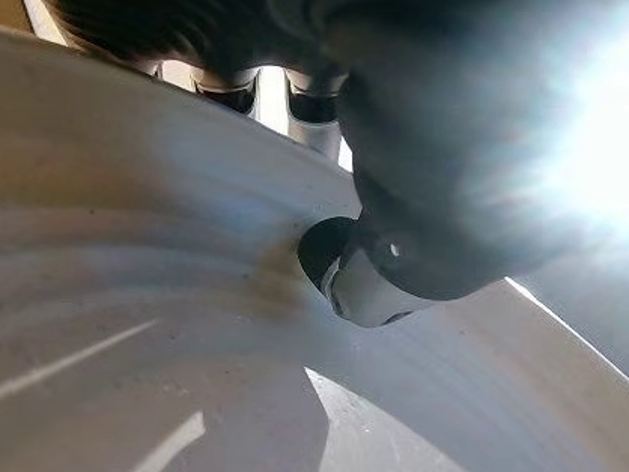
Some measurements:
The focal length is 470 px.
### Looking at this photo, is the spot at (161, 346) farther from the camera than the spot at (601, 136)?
yes

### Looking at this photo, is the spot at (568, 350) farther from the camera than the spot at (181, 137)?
yes

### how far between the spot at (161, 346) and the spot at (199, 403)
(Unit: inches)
approximately 0.5 in

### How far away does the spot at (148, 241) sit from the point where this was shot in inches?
approximately 3.3 in

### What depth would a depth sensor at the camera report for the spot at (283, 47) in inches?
approximately 2.8 in

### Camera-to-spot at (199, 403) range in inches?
approximately 2.9 in

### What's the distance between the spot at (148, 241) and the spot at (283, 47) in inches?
approximately 1.6 in

